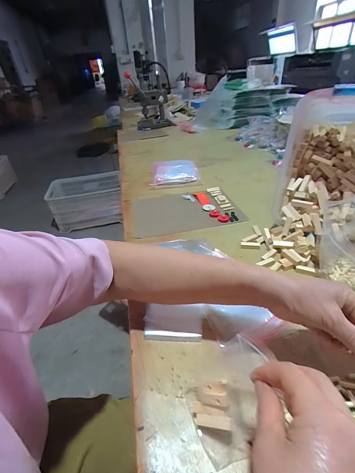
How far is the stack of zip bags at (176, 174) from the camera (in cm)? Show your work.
Edges: (152, 175), (198, 170)
Physical span ≈ 17.4 cm
Apparent span = √((198 − 152)² + (175 − 170)²) = 46 px
Focal length ≈ 240 px
Distance = focal length × physical span / apparent span = 240 × 17.4 / 46 = 90.8 cm
